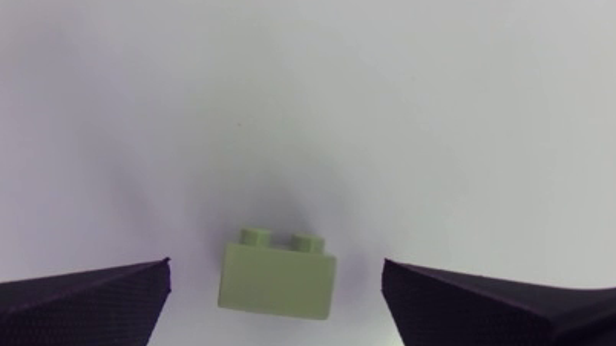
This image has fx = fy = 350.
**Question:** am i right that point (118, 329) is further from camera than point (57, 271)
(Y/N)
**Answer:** N

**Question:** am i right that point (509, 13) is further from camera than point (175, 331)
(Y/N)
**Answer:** Y

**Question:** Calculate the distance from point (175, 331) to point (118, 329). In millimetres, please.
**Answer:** 49 millimeters

